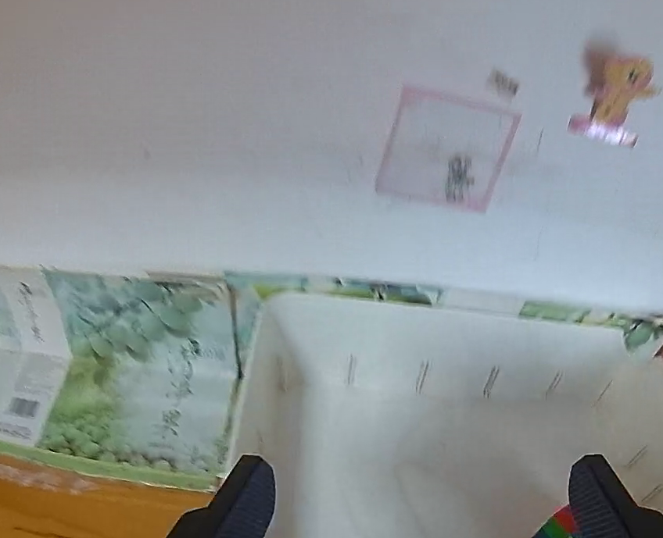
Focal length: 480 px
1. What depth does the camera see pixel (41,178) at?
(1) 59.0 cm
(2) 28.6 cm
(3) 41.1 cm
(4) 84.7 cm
(2) 28.6 cm
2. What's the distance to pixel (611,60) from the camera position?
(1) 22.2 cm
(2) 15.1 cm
(1) 22.2 cm
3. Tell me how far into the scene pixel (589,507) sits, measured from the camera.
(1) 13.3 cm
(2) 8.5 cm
(2) 8.5 cm
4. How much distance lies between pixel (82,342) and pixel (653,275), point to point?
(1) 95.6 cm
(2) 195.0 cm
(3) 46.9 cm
(3) 46.9 cm
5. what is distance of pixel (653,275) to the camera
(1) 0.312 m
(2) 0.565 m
(1) 0.312 m
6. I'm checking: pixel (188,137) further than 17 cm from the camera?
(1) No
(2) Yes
(2) Yes
